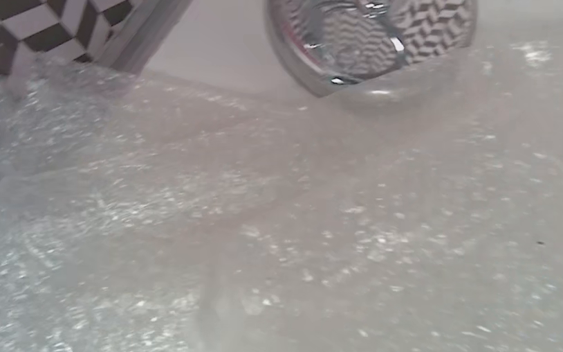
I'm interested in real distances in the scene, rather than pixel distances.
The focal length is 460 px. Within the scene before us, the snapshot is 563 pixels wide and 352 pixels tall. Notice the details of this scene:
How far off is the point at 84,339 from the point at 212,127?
0.13 meters

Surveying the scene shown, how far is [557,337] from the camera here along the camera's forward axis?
28.4cm

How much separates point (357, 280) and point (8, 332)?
7.62 inches

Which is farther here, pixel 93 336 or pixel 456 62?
pixel 456 62

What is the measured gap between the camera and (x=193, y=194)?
0.29 metres

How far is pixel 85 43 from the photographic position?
0.31 metres

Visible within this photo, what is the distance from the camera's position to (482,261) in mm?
289

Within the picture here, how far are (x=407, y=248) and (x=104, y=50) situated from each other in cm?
23.5

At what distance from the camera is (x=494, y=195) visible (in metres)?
0.30

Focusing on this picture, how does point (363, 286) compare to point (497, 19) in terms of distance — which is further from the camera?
point (497, 19)

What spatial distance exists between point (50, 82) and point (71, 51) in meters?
0.03

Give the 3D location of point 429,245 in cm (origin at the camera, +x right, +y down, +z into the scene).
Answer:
(9.1, 3.8, 28.9)

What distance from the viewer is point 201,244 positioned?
0.28m

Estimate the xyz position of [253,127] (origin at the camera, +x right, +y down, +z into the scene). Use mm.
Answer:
(-17, -30, 298)

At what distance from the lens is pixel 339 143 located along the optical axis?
0.30 m

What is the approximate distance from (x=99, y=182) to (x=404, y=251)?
0.19 meters

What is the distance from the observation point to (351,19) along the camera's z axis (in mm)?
304

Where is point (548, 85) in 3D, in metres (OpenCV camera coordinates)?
(0.189, -0.060, 0.313)

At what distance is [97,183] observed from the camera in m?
0.29
